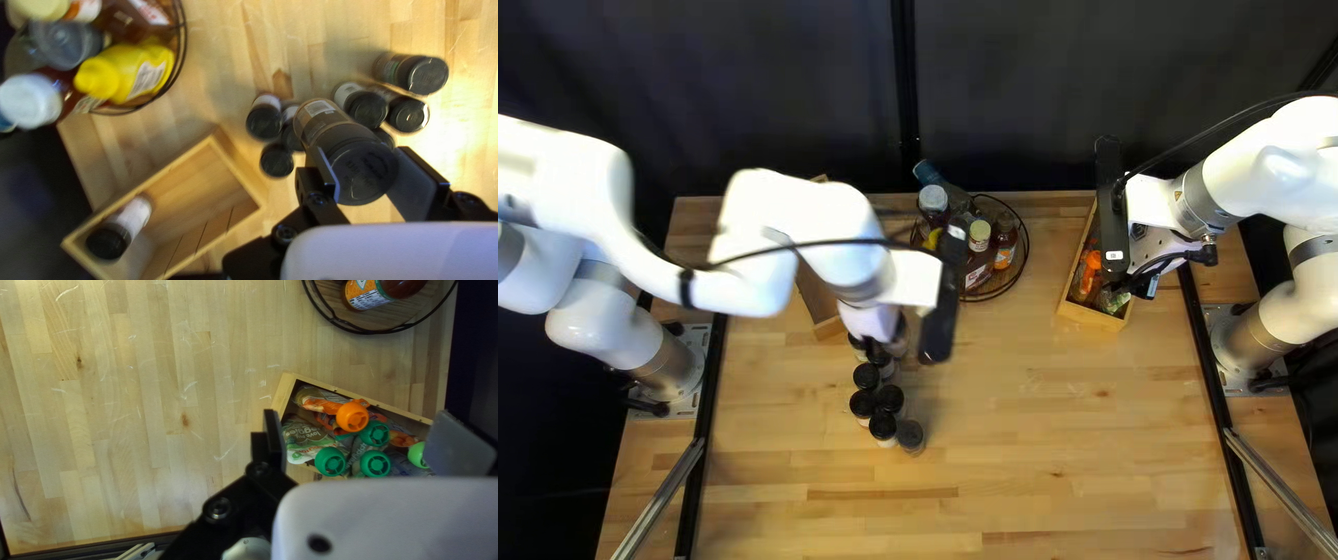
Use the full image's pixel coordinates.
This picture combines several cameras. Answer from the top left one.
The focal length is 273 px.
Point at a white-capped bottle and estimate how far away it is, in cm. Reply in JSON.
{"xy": [30, 99], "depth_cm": 26.9}
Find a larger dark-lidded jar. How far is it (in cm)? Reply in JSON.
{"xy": [331, 124], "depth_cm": 17.9}
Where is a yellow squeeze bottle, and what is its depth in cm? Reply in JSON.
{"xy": [124, 72], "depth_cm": 28.5}
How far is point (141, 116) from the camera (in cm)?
45.5
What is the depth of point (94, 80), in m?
0.269
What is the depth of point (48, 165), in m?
0.619
